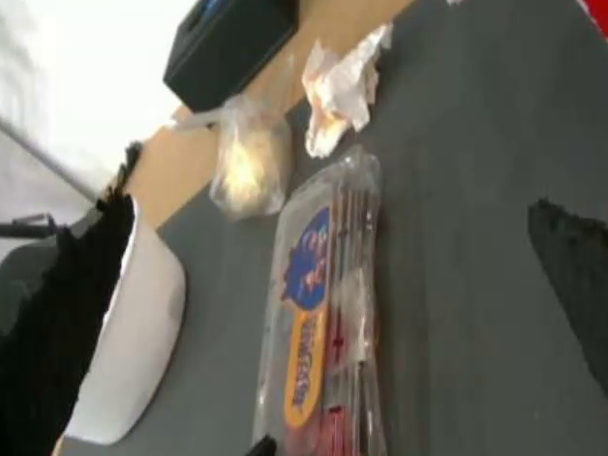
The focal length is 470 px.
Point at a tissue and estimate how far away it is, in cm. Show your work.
Location: (338, 82)
Edges: (302, 77), (374, 97)
Size in the image = √((374 − 302)² + (97 − 77)²) = 75 px
Actual size ≈ 6.9 cm
Depth = focal length × actual size ÷ size in the image = 470 × 6.9 ÷ 75 = 43.2 cm
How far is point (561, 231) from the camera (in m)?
0.104
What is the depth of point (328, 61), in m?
0.452
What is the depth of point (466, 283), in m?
0.297
